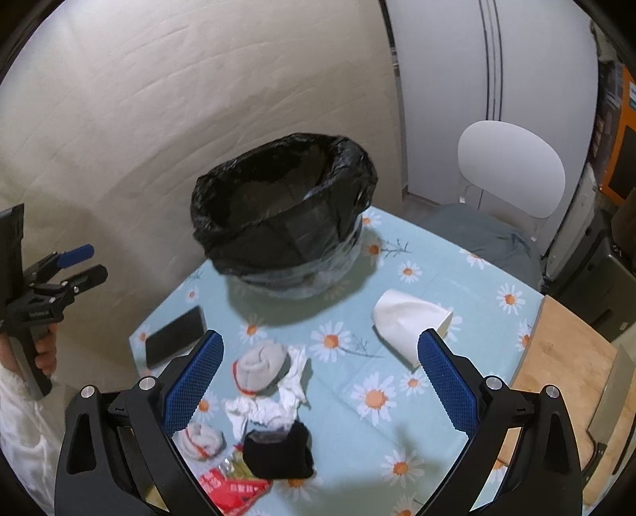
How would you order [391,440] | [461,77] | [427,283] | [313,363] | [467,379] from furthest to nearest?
[461,77]
[427,283]
[313,363]
[391,440]
[467,379]

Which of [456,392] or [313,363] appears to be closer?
[456,392]

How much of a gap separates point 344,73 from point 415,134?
767mm

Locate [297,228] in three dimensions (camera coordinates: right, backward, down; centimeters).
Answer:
(-2.0, -25.4, -3.7)

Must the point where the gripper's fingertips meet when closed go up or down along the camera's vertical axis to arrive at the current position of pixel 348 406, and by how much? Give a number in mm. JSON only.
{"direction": "down", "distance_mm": 146}

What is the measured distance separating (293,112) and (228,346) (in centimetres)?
54.4

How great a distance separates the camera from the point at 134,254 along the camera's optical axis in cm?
41.8

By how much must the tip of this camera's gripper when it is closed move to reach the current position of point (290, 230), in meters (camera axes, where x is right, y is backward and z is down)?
(-0.029, -0.123, -0.072)

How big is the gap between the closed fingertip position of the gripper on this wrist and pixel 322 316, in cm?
24.3

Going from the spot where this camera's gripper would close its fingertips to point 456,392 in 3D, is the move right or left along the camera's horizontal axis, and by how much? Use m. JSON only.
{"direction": "right", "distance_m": 0.050}

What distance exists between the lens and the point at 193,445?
0.757 ft

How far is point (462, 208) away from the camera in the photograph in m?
0.79

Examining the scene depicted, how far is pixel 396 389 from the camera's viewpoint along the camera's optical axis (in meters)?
0.27

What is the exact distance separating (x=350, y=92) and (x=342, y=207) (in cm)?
57.9

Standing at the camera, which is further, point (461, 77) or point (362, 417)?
point (461, 77)

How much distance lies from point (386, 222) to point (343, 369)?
284 mm

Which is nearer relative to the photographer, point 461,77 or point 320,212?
point 320,212

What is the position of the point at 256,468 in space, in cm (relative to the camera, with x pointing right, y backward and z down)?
(-6.9, -20.2, 23.5)

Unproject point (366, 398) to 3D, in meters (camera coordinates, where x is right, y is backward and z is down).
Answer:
(0.064, -0.276, 0.172)

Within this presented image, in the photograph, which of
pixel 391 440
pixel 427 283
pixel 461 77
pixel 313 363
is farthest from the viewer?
pixel 461 77

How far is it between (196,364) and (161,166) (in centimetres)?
45.8

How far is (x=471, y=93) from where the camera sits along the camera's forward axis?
2.415 feet

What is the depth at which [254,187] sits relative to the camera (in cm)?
43.1

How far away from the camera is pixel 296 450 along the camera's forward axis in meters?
0.21

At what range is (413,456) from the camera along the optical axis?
21.1cm

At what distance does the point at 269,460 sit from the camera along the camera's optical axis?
20.5cm

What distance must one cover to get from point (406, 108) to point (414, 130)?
0.13 metres
